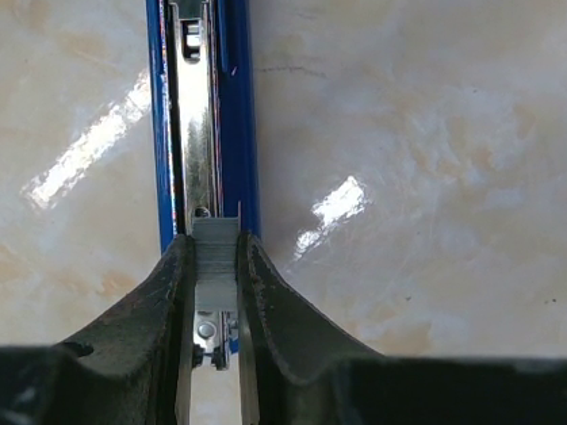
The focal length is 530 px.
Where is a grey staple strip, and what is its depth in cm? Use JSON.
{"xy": [215, 236], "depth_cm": 14.5}
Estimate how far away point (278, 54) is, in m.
0.180
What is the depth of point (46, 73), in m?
0.185
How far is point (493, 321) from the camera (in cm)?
19.8
